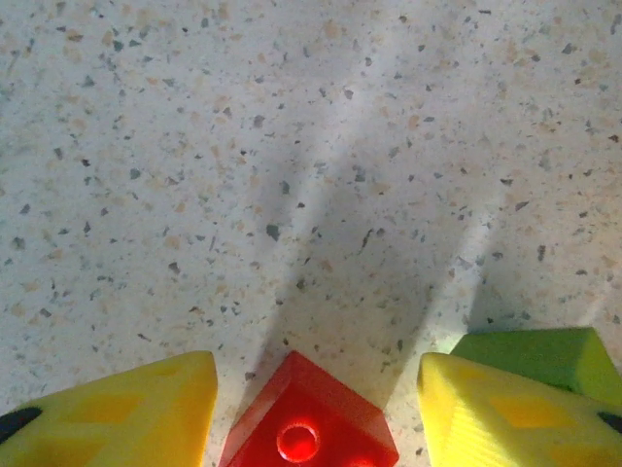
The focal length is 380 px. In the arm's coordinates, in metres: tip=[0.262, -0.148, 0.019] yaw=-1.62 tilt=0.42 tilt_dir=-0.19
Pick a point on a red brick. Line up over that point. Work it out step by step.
Red brick: at (306, 428)
Spot straight below the gripper: (316, 372)
Gap right in the image: about -0.003 m
Gap up in the image: about -0.009 m
Image right, in the arm's axes = (cos(yaw), sin(yaw)) = (cos(-1.62), sin(-1.62)) = (-0.049, -0.999)
Image up, in the arm's axes = (-sin(yaw), cos(yaw)) = (0.999, -0.049)
Move = gap right * image right + gap up * image up = -0.003 * (-0.049, -0.999) + (-0.009) * (0.999, -0.049) = (-0.009, 0.003) m
Goal = tip + move = (0.262, -0.148) + (-0.009, 0.003) = (0.253, -0.145) m
Length of the move = sqrt((-0.009)^2 + 0.003^2) = 0.009 m
Lined up before moving (within 0.02 m)? 0.009 < 0.02, so yes
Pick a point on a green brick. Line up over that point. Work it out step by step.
Green brick: at (544, 353)
Spot straight below the gripper: (316, 372)
Gap right in the image: about 0.050 m
Gap up in the image: about 0.009 m
Image right, in the arm's axes = (cos(yaw), sin(yaw)) = (cos(-1.62), sin(-1.62)) = (-0.049, -0.999)
Image up, in the arm's axes = (-sin(yaw), cos(yaw)) = (0.999, -0.049)
Move = gap right * image right + gap up * image up = 0.050 * (-0.049, -0.999) + 0.009 * (0.999, -0.049) = (0.007, -0.050) m
Goal = tip + move = (0.262, -0.148) + (0.007, -0.050) = (0.269, -0.198) m
Length of the move = sqrt(0.007^2 + (-0.050)^2) = 0.050 m
Lined up before moving (within 0.02 m)? 0.050 >= 0.02, so no
